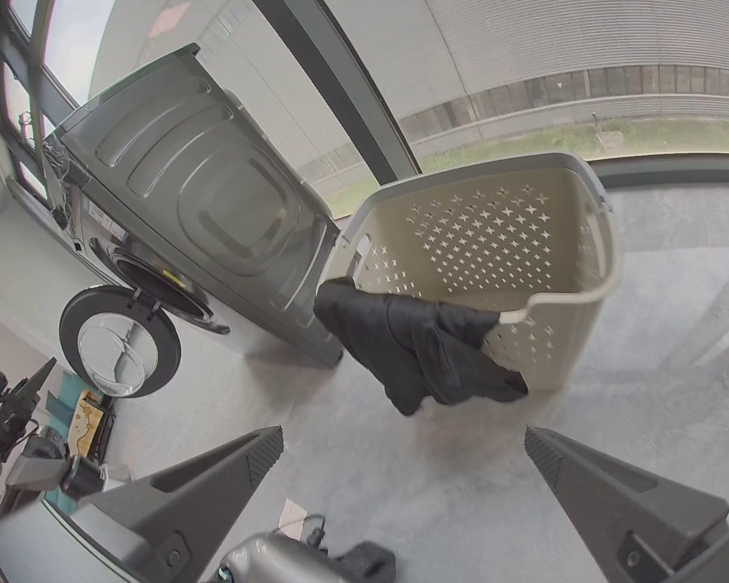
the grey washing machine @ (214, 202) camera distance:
493 millimeters.
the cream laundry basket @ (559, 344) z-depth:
254 millimeters.
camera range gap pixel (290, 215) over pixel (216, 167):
158 millimeters.
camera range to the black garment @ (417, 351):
300 millimeters.
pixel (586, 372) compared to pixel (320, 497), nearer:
Pixel (586, 372).
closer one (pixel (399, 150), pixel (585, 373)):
Pixel (585, 373).
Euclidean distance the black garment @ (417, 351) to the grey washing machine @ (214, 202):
490 millimeters.
